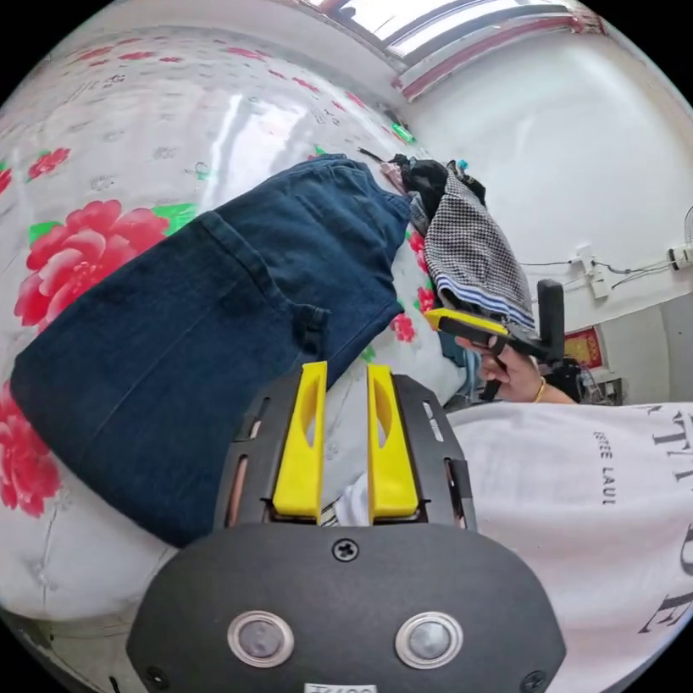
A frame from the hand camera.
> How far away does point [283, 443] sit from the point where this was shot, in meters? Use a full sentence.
Point [283, 443] has a depth from the camera of 0.076m.
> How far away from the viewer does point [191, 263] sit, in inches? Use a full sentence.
In this image, the depth of point [191, 263] is roughly 8.6in.
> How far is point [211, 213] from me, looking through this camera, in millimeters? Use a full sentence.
Point [211, 213] appears at a camera distance of 233mm.
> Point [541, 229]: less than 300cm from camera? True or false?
True.
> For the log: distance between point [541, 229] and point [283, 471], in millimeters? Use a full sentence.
From point [541, 229] to point [283, 471] it is 1914mm.
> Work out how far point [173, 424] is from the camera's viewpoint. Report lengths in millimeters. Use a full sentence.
The camera is separated from point [173, 424] by 173mm.
